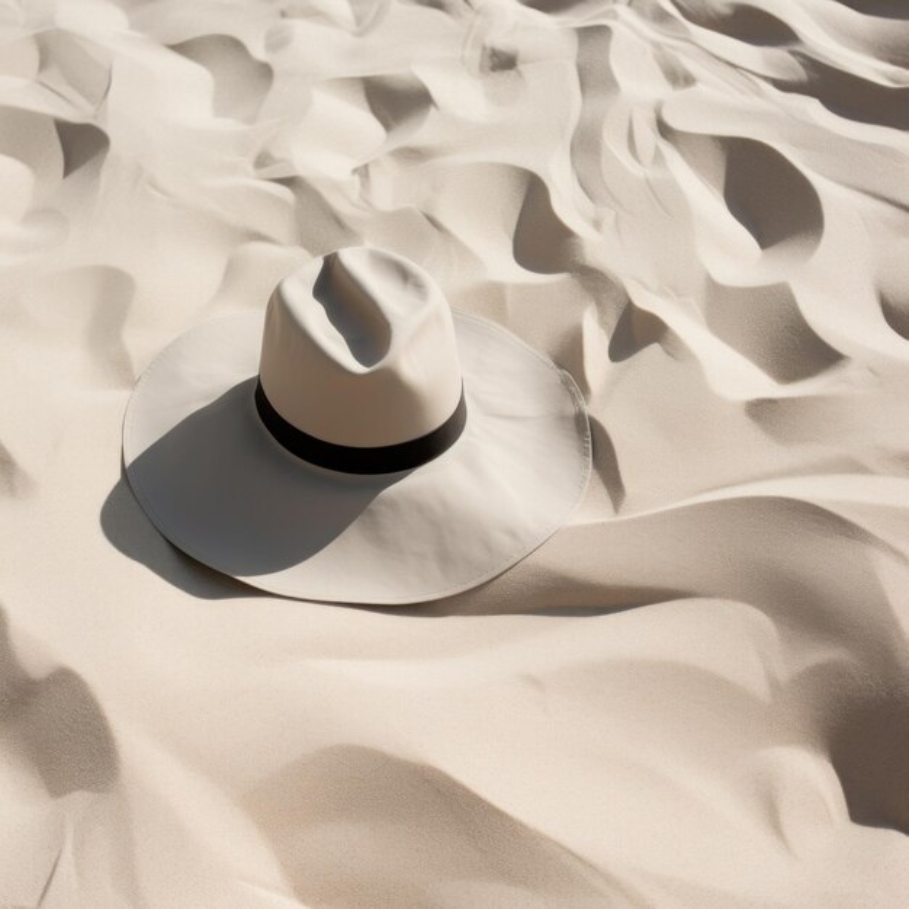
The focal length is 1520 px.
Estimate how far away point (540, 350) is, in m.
1.52
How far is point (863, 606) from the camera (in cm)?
125.7
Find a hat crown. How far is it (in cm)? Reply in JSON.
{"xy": [360, 350], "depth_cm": 129.3}
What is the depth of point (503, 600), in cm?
128.7
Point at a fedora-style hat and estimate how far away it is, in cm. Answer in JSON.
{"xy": [355, 439], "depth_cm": 128.2}
